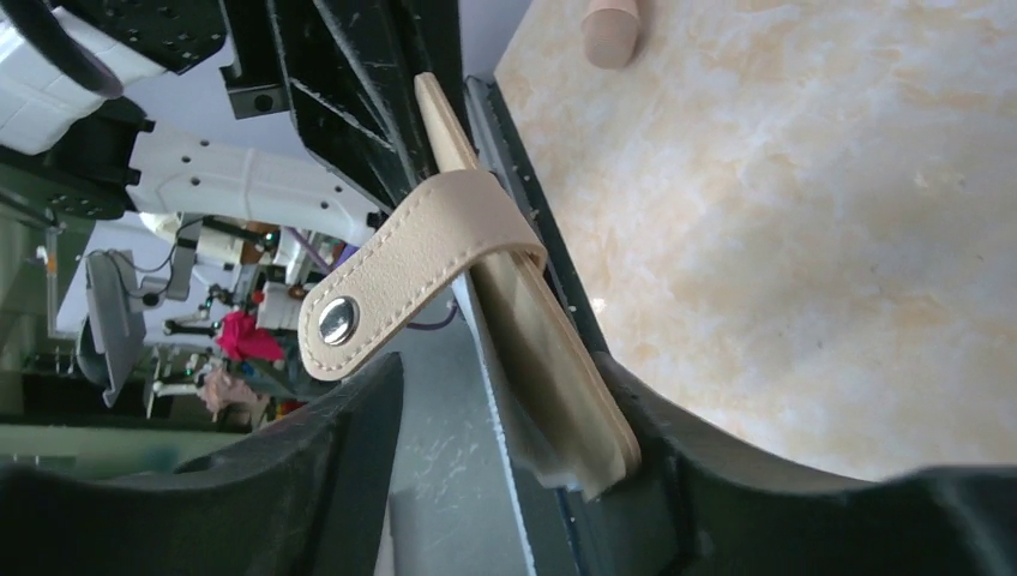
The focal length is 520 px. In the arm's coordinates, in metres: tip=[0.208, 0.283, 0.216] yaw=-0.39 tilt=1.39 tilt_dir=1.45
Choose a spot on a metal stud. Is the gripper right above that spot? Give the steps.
Metal stud: at (341, 315)
Where the gripper would land: (838, 420)
Error right in the picture ≈ 0.027 m, after correcting for the viewing angle (in raw pixels, the point is left of the landing spot)
Error up in the picture ≈ -0.004 m
Picture right, in the arm's axes = (cos(yaw), sin(yaw)) = (cos(-0.39), sin(-0.39)) = (0.925, -0.380)
Picture up, in the arm's axes = (-sin(yaw), cos(yaw)) = (0.380, 0.925)
Move = error right * picture right + error up * picture up = 0.027 * (0.925, -0.380) + (-0.004) * (0.380, 0.925) = (0.023, -0.014) m
New position = tip + move = (0.208, 0.283) + (0.023, -0.014) = (0.231, 0.269) m
Distance to move = sqrt(0.023^2 + (-0.014)^2) = 0.027 m
Lined up (within 0.02 m)? 0.027 >= 0.02, so no
